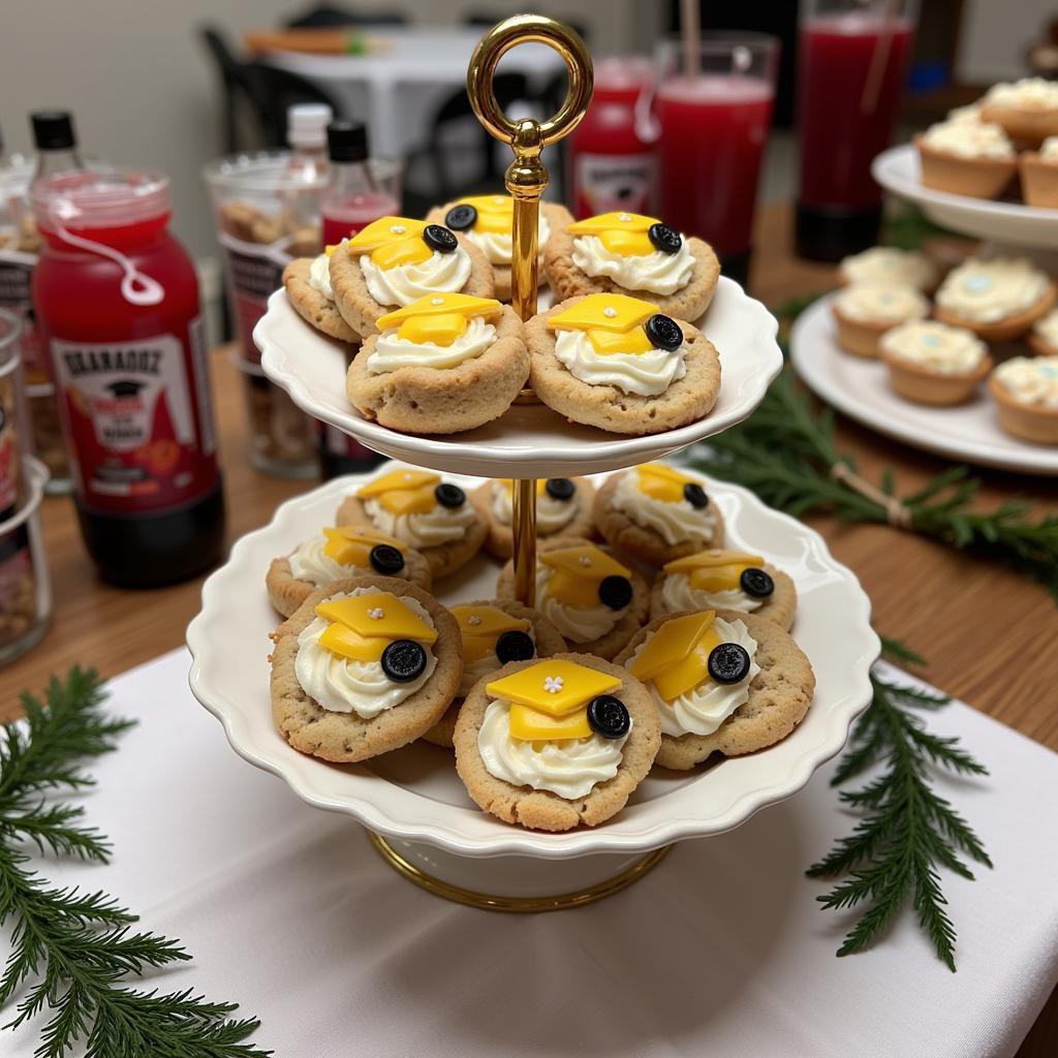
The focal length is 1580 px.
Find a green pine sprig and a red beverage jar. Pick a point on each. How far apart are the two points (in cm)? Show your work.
Green pine sprig: pixel (899, 818), depth ≈ 59.5 cm
Red beverage jar: pixel (129, 376), depth ≈ 68.8 cm
Gap across the image ≈ 36.0 cm
Depth gap = 68.8 - 59.5 = 9.3 cm
Straight-line distance = √(gap across the image² + depth gap²) = √(36.0² + 9.3²) = 37.2 cm
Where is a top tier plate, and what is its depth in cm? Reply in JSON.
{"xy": [525, 422], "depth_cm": 54.0}
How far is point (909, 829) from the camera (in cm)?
58.6
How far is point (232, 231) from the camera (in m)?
0.78
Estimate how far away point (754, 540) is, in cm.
67.2
